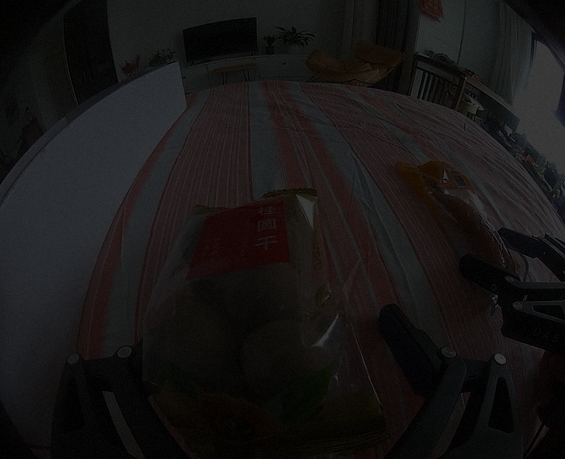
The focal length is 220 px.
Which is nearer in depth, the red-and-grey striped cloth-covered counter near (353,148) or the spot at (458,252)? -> the spot at (458,252)
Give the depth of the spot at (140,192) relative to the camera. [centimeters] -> 17.3 centimeters
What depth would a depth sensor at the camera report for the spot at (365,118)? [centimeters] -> 26.7 centimeters
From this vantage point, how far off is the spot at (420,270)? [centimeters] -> 12.6 centimeters
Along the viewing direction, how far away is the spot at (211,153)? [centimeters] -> 20.6 centimeters
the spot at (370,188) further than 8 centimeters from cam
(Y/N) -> Y
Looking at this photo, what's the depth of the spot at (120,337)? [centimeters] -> 9.6 centimeters
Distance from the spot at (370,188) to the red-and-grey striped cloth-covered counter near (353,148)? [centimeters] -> 6.8 centimeters
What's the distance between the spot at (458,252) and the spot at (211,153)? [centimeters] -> 24.9 centimeters
